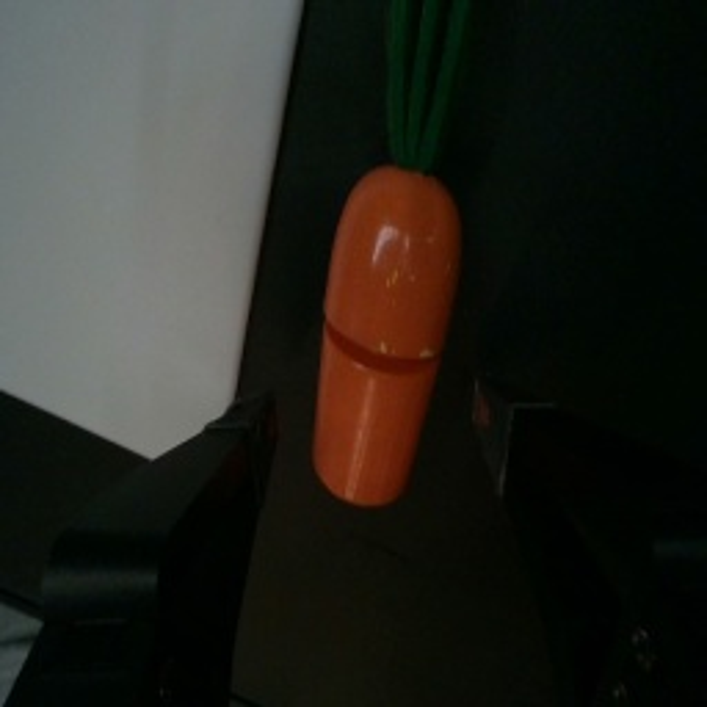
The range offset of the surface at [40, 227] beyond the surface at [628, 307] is 2.0 cm.
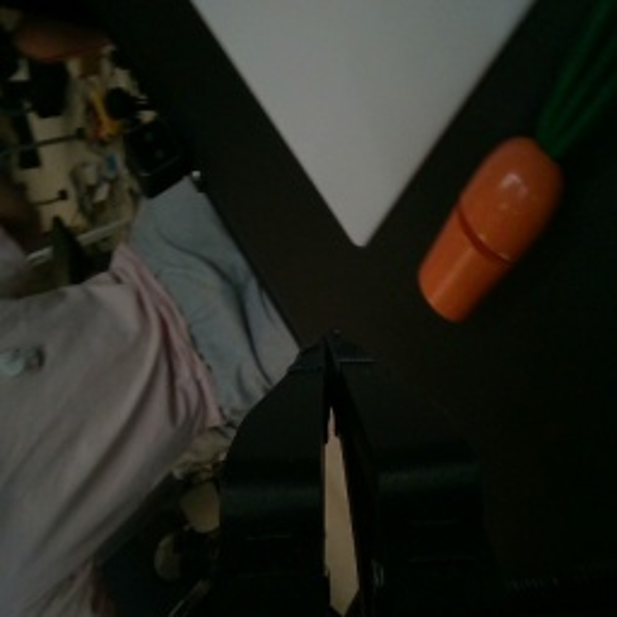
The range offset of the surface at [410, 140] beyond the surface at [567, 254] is 3.0 cm.
